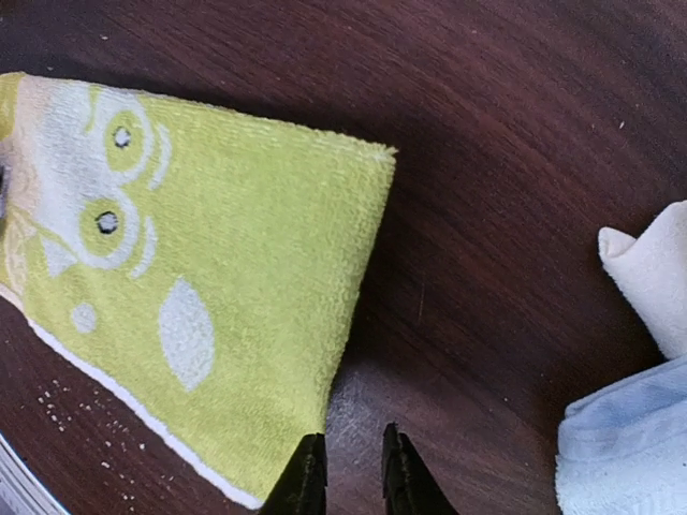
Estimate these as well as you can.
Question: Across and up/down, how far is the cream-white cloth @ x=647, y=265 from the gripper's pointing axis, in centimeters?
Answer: Right: 10.3 cm; up: 4.5 cm

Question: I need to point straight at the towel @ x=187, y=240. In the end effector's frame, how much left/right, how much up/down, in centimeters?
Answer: Left: 5.9 cm; up: 4.3 cm

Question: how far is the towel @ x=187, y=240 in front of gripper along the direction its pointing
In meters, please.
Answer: About 0.050 m

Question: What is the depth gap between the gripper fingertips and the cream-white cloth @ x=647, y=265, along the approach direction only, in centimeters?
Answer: About 2.6 cm

